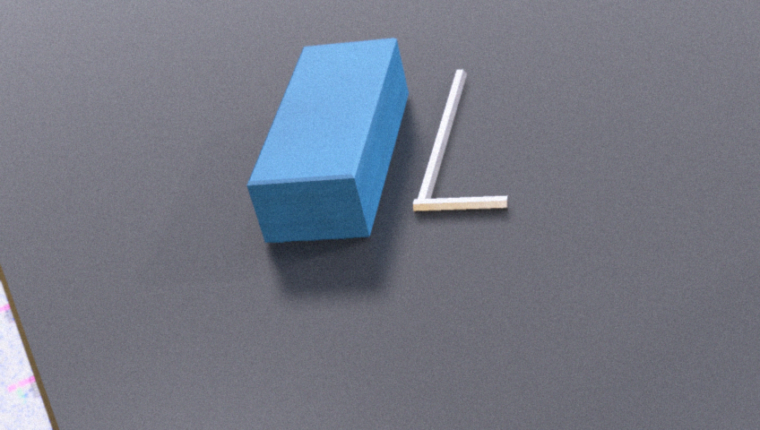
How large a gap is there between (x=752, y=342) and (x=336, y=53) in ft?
0.599

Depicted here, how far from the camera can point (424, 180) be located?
412 mm

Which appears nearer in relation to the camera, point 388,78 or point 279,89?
point 388,78

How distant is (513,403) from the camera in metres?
0.331

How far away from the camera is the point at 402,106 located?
1.484 feet

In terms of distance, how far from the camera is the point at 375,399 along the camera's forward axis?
1.124 feet

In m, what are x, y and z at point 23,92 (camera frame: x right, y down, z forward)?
(-0.144, -0.049, 0.525)

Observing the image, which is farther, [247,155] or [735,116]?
[247,155]

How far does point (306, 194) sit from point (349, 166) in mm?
16

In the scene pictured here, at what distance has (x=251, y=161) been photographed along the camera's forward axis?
44.9 centimetres

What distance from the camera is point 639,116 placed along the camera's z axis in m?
0.423

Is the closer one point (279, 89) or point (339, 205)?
point (339, 205)

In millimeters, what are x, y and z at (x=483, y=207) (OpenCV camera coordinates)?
(32, -2, 397)

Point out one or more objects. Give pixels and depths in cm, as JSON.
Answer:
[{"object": "hex key", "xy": [436, 161], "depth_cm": 41.9}]

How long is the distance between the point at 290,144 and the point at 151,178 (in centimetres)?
7.0

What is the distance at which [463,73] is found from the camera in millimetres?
461

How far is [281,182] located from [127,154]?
100mm

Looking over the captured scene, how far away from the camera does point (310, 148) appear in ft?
1.321
